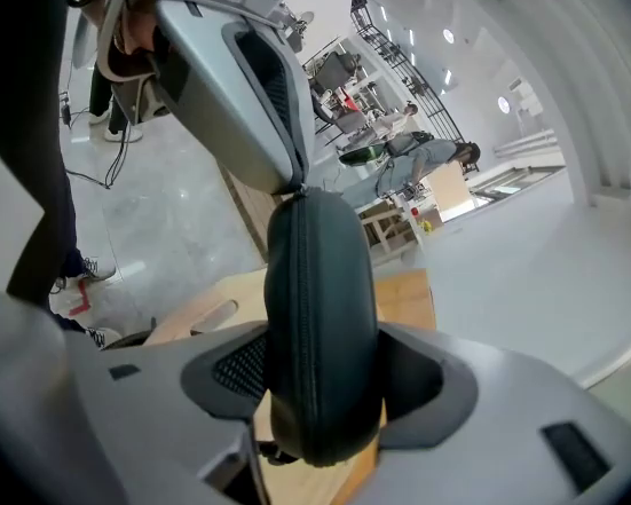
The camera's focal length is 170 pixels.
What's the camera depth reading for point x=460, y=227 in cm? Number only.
164
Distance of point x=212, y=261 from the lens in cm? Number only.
106
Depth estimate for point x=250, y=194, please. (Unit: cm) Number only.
131
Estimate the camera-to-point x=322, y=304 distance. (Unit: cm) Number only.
8
